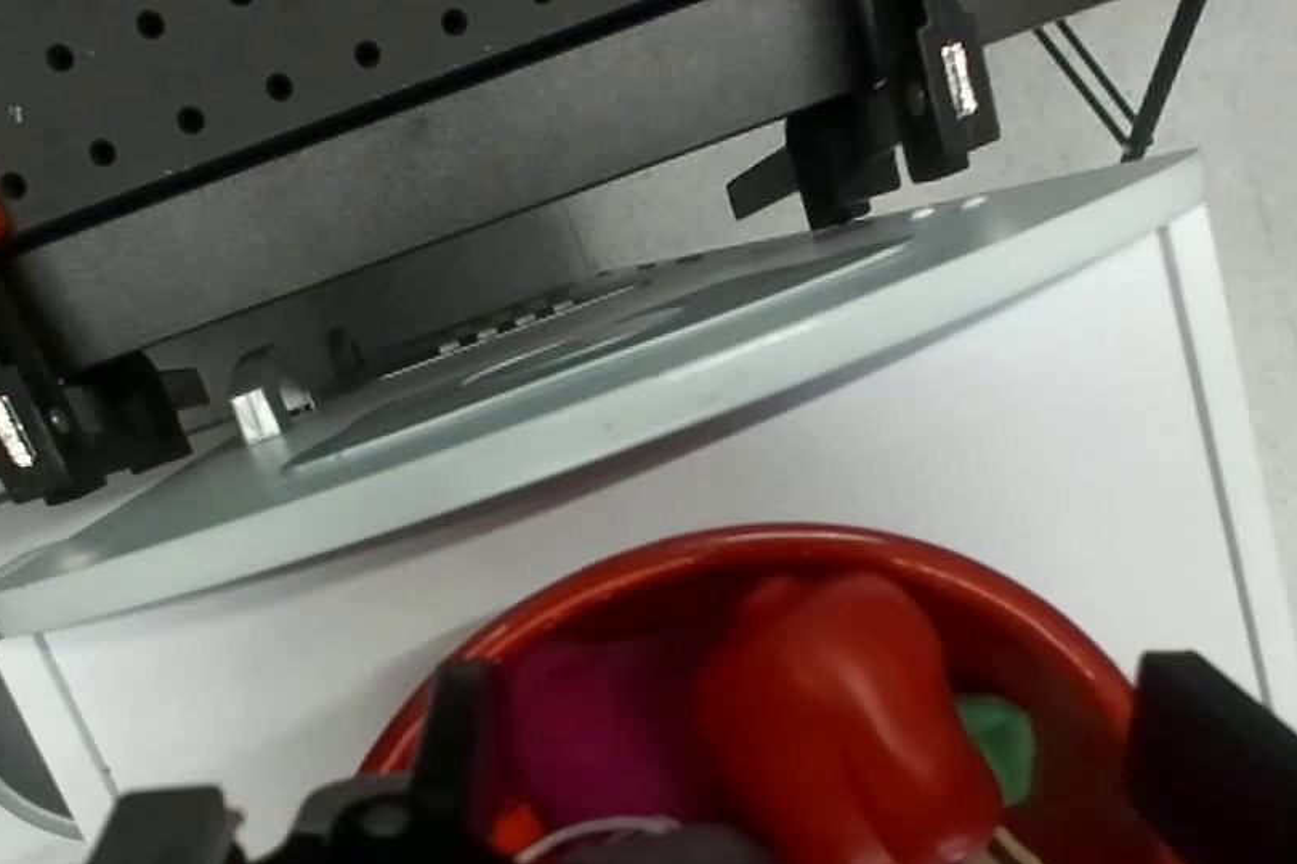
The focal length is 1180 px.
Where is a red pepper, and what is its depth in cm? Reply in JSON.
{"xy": [840, 722], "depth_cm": 17.6}
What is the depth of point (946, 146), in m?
0.318
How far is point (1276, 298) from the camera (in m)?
1.038
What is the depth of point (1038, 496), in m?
0.243
